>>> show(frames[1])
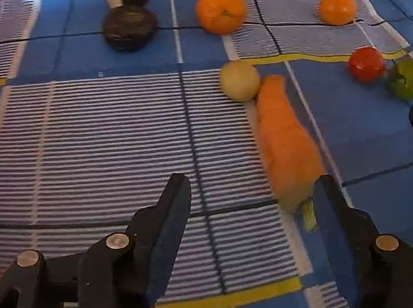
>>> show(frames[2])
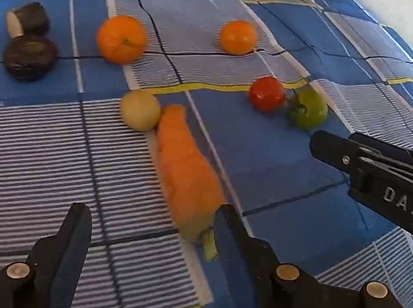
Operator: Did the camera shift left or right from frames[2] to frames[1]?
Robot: left
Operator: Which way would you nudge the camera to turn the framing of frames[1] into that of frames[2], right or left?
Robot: right
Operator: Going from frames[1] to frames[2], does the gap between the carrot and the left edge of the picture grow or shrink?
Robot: shrink
